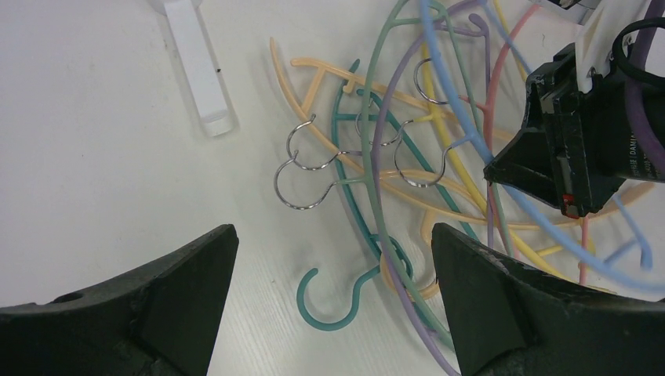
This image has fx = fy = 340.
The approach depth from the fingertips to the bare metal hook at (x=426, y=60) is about 10.5 in.
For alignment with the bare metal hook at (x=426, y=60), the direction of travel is right.
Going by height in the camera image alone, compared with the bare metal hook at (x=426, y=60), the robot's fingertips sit lower.
